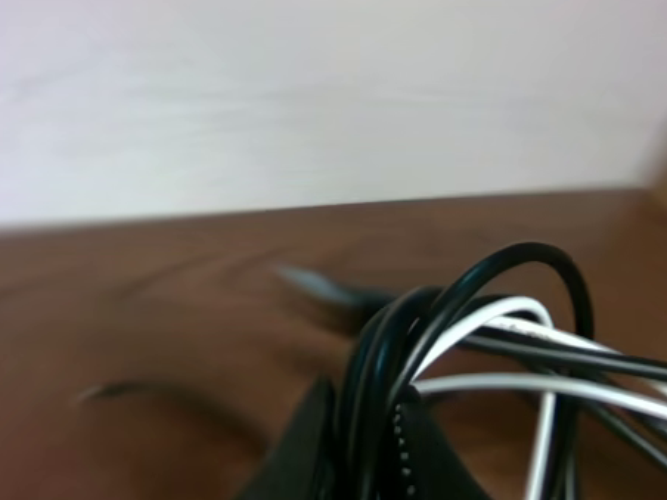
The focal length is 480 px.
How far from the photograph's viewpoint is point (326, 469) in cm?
7.7

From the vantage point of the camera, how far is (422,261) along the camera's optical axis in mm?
563

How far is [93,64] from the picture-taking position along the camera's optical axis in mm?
394

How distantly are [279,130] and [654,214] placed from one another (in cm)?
68.9

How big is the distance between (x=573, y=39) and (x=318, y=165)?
14.19 inches

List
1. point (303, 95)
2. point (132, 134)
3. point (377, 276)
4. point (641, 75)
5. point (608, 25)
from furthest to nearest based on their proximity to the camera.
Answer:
1. point (641, 75)
2. point (608, 25)
3. point (377, 276)
4. point (303, 95)
5. point (132, 134)

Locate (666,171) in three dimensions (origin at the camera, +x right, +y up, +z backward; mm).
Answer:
(597, 140, -817)

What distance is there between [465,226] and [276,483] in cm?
61.2

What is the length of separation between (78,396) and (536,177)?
0.666m

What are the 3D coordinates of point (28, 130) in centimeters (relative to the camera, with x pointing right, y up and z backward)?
(-25.2, 9.9, -40.9)

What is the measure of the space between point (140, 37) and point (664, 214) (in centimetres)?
86.0

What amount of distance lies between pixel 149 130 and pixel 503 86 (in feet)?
1.362

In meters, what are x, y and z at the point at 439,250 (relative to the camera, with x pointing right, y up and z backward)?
(0.131, 0.000, -0.588)

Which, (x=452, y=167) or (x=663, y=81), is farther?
(x=663, y=81)

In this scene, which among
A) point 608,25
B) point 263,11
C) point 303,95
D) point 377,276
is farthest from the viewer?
point 608,25

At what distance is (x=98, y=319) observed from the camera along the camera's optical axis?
1.356ft

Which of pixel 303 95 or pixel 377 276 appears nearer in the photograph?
pixel 303 95

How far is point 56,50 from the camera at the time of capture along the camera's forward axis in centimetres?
37.8

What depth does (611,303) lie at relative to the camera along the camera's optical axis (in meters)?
0.583

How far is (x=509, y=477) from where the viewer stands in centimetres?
37.0

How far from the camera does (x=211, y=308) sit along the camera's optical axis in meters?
0.448

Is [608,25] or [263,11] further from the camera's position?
[608,25]

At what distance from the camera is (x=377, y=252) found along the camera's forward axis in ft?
1.834
